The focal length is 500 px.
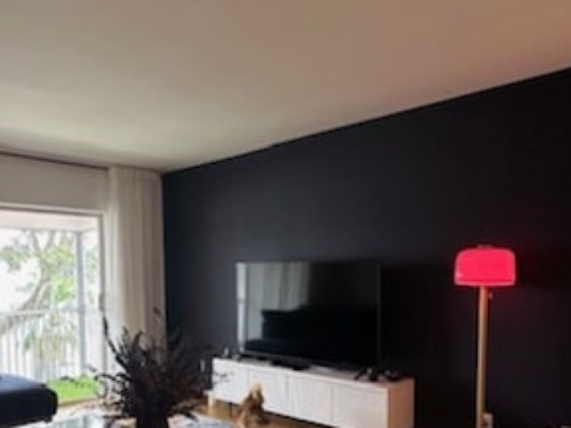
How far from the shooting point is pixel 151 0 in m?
2.28

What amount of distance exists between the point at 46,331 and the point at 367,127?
12.0ft

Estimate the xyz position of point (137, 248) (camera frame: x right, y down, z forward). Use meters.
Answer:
(-1.66, 0.41, 5.39)

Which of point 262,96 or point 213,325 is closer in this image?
point 262,96

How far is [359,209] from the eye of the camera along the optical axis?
417cm

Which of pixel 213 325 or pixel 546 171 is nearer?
pixel 546 171

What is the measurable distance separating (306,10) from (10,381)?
130 inches

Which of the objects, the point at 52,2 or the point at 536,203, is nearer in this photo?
the point at 52,2

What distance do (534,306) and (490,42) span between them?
5.18 ft

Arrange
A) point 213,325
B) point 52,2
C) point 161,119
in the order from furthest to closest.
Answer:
point 213,325
point 161,119
point 52,2

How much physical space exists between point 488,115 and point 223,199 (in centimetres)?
251

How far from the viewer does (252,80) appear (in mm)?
3247

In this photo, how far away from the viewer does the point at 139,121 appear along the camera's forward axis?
3.89 metres

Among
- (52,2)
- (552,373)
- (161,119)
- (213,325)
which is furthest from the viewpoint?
(213,325)

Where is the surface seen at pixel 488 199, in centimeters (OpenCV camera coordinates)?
(129, -5, 360)

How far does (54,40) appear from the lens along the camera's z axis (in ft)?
8.32

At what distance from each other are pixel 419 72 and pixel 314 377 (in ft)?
7.09

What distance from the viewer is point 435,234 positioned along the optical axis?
3.78 metres

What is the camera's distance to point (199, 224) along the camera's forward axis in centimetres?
539

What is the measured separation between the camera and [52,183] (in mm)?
4838

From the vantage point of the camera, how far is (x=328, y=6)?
2459mm

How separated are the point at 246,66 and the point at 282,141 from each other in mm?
1711

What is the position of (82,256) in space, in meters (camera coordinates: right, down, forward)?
(-2.25, 0.48, 5.22)
